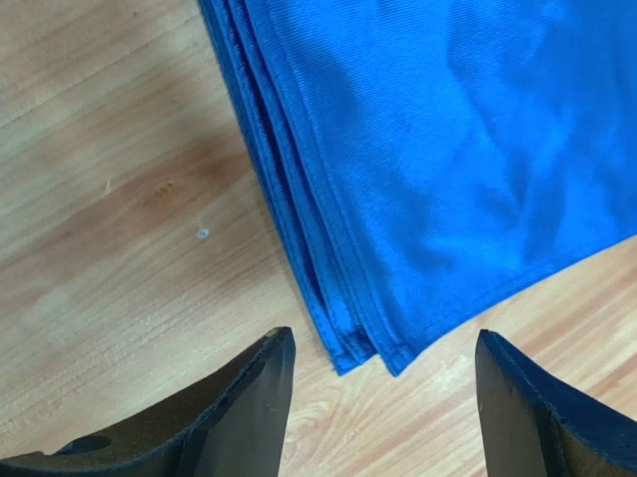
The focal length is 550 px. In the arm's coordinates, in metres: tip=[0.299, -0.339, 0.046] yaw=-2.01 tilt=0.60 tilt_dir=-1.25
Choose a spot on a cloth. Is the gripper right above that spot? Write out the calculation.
Cloth: pixel (498, 111)
Going straight down, the gripper lands at: (338, 289)
Gap right in the picture: about 0.057 m
Gap up in the picture: about 0.051 m
Picture right, in the arm's axes = (cos(yaw), sin(yaw)) = (cos(-2.01), sin(-2.01)) = (-0.425, -0.905)
Picture up, in the arm's axes = (-sin(yaw), cos(yaw)) = (0.905, -0.425)
Move = gap right * picture right + gap up * picture up = 0.057 * (-0.425, -0.905) + 0.051 * (0.905, -0.425) = (0.022, -0.073) m
Goal = tip + move = (0.299, -0.339) + (0.022, -0.073) = (0.321, -0.412) m
Distance to move = sqrt(0.022^2 + (-0.073)^2) = 0.076 m
Lined up (within 0.02 m)? 0.076 >= 0.02, so no
